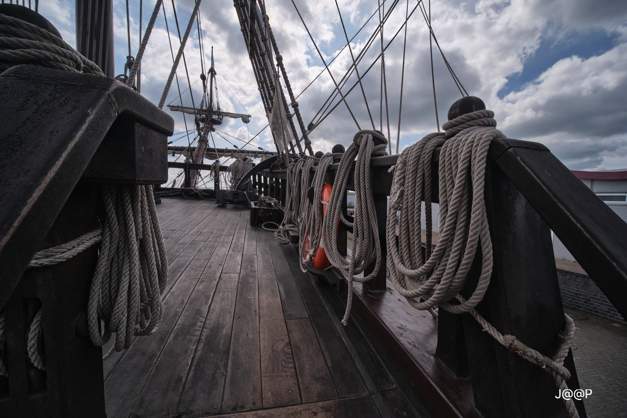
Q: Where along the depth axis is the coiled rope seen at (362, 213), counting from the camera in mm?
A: 1719
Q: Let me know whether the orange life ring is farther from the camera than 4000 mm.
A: No.
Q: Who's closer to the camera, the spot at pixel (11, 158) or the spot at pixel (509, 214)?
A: spot at pixel (11, 158)
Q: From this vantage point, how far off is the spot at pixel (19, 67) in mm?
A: 809
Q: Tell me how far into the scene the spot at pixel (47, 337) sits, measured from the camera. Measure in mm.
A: 851
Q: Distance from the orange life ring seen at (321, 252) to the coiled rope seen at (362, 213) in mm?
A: 646
